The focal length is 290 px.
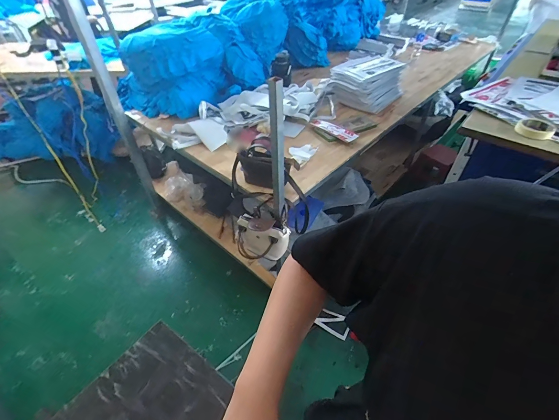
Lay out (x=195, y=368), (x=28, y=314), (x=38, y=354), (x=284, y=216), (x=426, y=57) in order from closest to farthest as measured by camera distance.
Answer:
(x=195, y=368) < (x=284, y=216) < (x=38, y=354) < (x=28, y=314) < (x=426, y=57)

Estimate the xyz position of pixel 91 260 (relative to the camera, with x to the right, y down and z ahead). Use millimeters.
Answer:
(-1205, 326, 1835)

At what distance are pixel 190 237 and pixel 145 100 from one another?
955mm

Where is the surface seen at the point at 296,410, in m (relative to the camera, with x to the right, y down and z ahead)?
(0.068, 0.784, 1.121)

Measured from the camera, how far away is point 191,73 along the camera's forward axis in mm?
1528

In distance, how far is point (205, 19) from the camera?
5.391ft

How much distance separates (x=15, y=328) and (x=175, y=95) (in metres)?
1.543

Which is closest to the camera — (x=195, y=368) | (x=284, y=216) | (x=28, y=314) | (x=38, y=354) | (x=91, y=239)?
(x=195, y=368)

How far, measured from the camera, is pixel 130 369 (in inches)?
14.23

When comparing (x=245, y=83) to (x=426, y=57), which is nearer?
(x=245, y=83)

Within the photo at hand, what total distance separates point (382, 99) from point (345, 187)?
0.526 meters

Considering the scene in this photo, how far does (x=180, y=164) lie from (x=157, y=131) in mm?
670

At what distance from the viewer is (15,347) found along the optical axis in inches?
58.88

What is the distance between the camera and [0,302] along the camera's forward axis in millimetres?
1592

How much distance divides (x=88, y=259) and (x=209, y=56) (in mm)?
1459

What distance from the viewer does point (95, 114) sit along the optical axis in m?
2.360

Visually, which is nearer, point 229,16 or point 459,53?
point 229,16

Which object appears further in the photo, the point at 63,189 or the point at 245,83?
the point at 63,189

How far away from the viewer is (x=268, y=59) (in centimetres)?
179.3

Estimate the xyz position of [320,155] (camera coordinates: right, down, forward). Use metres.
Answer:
(0.190, -0.249, 1.318)

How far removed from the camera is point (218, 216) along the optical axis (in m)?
1.920

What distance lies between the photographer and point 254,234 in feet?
3.571

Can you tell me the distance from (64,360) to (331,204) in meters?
1.543
